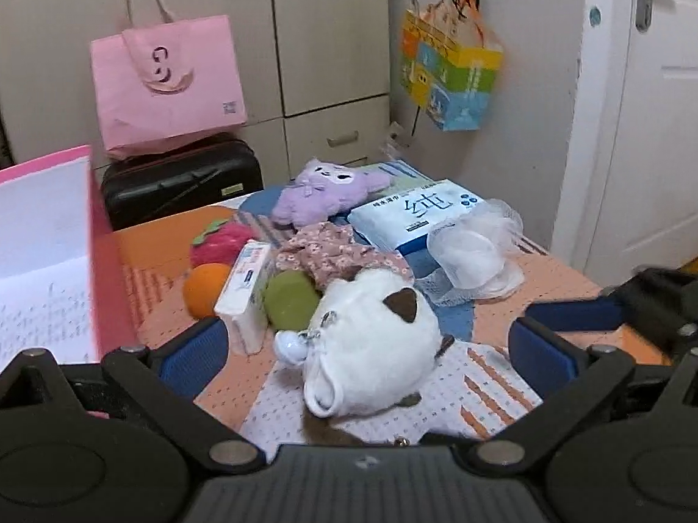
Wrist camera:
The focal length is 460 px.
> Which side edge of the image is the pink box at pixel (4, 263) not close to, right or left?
right
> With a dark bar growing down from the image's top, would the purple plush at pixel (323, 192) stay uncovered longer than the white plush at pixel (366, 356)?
no
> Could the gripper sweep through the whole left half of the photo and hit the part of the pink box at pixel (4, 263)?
yes
